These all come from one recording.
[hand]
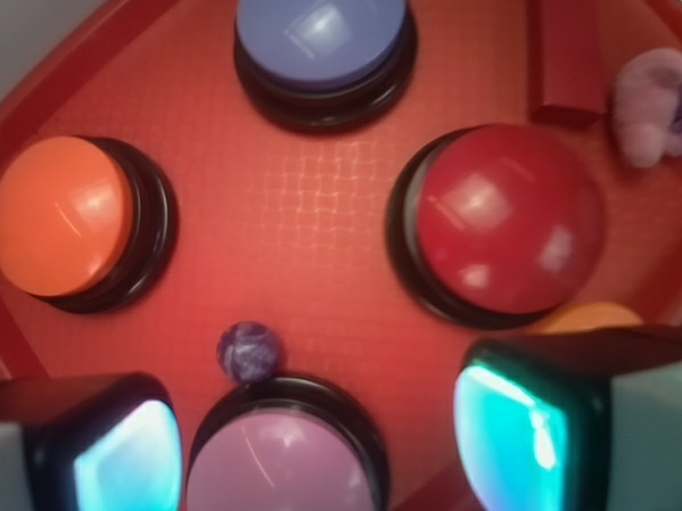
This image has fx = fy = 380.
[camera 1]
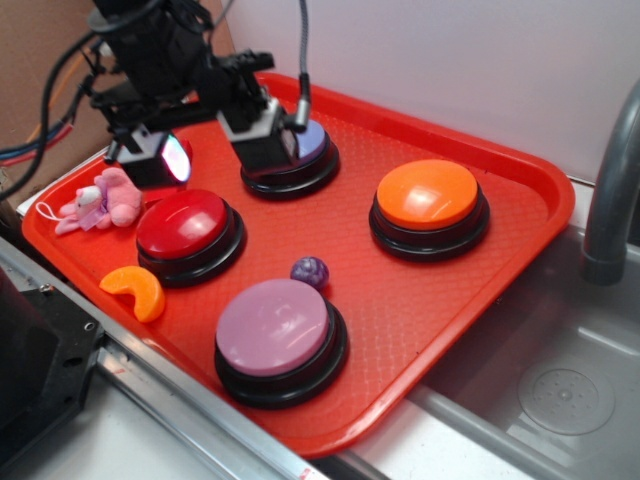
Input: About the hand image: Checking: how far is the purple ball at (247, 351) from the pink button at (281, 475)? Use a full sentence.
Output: The real-world distance between the purple ball at (247, 351) and the pink button at (281, 475) is approximately 46 mm.
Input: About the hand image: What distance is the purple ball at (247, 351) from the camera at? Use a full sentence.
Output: The scene depth at the purple ball at (247, 351) is 143 mm.
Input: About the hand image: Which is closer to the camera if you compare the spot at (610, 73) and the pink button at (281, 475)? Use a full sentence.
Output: Of the spot at (610, 73) and the pink button at (281, 475), the lower depth value goes to the pink button at (281, 475).
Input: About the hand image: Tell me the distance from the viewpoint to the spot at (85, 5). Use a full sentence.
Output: The distance from the camera to the spot at (85, 5) is 176 mm.
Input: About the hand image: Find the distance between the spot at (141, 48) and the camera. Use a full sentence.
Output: The scene depth at the spot at (141, 48) is 188 mm.
